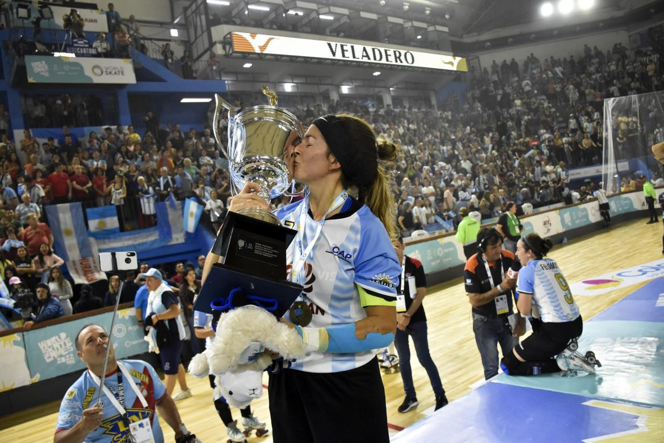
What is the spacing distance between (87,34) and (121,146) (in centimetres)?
416

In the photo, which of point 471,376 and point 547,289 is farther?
point 471,376

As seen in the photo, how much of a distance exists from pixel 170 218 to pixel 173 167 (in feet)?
6.19

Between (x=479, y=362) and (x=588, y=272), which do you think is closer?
(x=479, y=362)

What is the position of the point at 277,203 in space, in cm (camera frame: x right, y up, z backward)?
(-128, 44, -1148)

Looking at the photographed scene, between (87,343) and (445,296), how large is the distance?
7760mm

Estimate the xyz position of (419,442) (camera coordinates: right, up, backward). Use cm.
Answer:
(61, -153, -338)

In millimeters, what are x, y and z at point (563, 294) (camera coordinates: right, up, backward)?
(2031, -640, -4273)

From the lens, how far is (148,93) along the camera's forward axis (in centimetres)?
1602

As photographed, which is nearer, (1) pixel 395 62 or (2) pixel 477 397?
(2) pixel 477 397

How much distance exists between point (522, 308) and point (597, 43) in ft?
93.6

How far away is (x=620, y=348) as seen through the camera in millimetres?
4793

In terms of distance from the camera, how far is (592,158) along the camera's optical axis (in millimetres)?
21891

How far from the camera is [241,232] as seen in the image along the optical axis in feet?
4.08

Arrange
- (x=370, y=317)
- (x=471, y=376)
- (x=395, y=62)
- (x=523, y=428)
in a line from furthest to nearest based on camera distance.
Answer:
(x=395, y=62), (x=471, y=376), (x=523, y=428), (x=370, y=317)

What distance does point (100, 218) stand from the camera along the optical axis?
10172 millimetres

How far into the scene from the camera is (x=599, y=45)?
2720 cm

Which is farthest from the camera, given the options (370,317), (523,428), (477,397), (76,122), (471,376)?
(76,122)

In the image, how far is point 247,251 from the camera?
1.23m

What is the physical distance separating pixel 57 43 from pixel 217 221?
7.40 m

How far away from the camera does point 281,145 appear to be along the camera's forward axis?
161 centimetres

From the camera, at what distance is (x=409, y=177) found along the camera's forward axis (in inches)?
657

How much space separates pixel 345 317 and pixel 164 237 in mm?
10248
